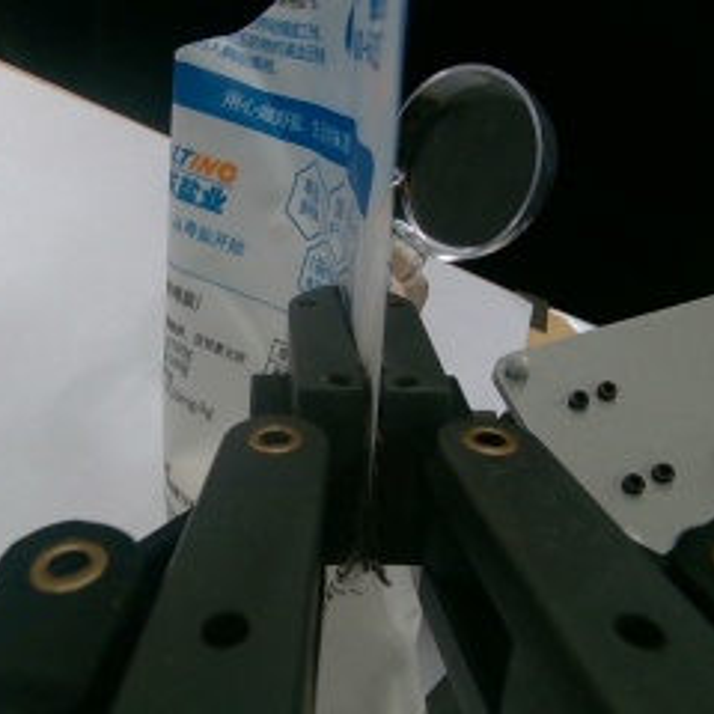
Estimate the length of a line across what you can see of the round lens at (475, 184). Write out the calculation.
True size ~ 7.6 cm
Edge pixels: (471, 256), (482, 65)
Size in the image = sqrt((482 - 471)**2 + (256 - 65)**2) = 191 px
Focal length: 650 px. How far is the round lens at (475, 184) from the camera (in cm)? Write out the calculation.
Distance from the camera = focal length * true size / size in the image = 650 * 7.6 / 191 = 25.9 cm
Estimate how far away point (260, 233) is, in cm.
14.8
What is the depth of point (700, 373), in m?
0.152
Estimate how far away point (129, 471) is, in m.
0.294
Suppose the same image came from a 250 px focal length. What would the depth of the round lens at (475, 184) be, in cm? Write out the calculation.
Distance from the camera = focal length * true size / size in the image = 250 * 7.6 / 191 = 9.9 cm
